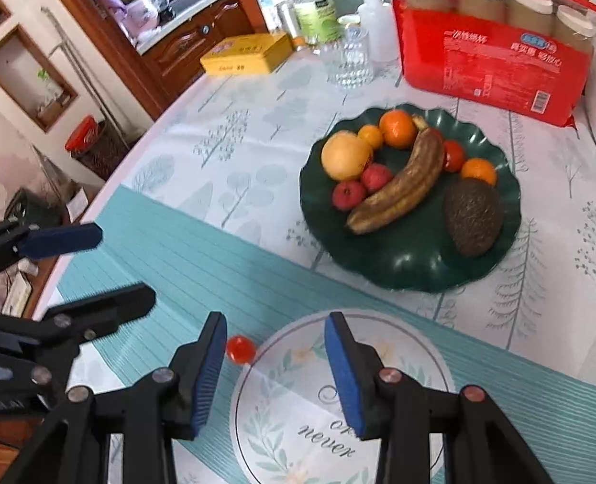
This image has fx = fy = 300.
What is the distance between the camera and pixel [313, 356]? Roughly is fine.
25 centimetres
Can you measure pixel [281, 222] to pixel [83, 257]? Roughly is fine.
36 centimetres
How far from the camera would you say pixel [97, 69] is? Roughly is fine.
98 centimetres
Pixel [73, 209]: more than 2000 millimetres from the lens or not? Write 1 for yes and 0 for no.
0
